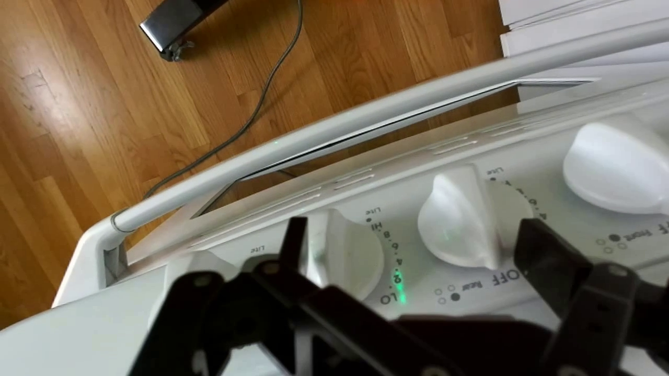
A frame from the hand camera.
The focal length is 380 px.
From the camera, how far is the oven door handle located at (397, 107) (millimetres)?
259

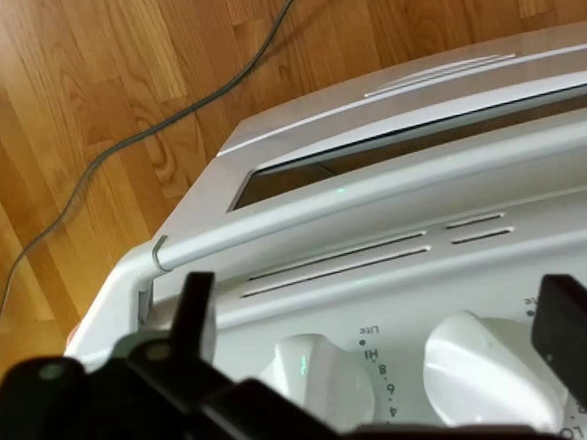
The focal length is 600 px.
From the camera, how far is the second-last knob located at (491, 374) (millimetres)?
213

